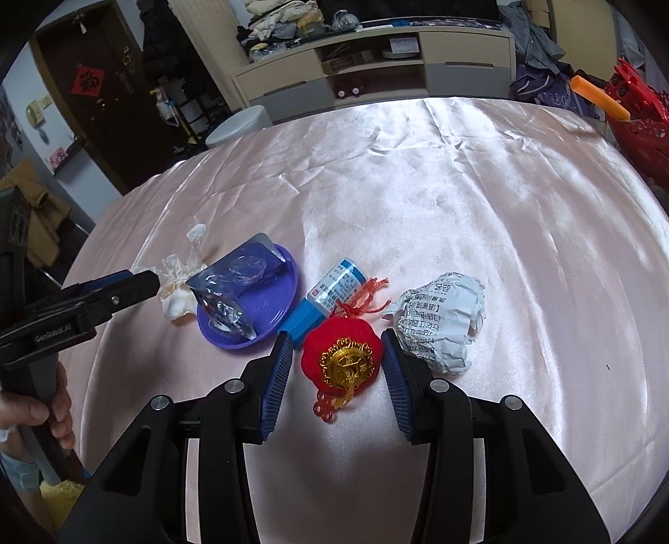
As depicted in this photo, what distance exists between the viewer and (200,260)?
19.4cm

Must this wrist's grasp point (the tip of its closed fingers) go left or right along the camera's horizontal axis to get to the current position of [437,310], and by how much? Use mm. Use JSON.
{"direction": "right", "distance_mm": 42}

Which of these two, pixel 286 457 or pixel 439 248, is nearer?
pixel 286 457

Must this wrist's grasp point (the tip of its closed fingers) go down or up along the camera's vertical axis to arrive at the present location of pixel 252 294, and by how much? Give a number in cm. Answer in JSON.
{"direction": "up", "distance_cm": 2.3}

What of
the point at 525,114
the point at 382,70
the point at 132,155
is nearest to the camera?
the point at 525,114

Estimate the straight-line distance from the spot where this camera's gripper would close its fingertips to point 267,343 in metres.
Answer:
0.044

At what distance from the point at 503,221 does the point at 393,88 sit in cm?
140.4

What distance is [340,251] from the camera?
16.8 centimetres

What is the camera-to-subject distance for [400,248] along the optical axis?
0.513ft

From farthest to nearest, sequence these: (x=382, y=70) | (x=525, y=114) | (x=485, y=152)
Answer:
(x=382, y=70) > (x=525, y=114) > (x=485, y=152)

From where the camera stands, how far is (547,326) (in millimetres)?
99

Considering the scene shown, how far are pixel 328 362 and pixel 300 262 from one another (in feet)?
0.289

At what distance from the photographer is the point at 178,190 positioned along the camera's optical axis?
321 mm

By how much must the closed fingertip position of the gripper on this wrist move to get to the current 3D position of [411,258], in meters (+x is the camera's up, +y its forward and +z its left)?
(0.047, 0.020, -0.046)

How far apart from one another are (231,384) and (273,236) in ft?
0.459

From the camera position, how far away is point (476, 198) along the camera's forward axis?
0.160 meters

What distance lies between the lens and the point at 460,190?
0.169 m

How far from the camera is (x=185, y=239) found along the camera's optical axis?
9.40 inches

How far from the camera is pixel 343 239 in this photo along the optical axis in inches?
6.85

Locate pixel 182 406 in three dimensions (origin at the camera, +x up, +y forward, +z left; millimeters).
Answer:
(-43, 65, 49)

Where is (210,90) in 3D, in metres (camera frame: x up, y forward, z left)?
(1.308, 1.313, 0.875)

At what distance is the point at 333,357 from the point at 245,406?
1.64 inches

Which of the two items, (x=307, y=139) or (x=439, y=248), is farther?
(x=307, y=139)

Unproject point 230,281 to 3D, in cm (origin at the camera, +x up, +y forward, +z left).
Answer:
(-0.4, 14.2, 6.0)

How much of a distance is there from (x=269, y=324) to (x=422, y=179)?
0.515ft

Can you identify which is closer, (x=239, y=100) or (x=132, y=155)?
(x=239, y=100)

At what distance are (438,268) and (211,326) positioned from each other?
0.138 m
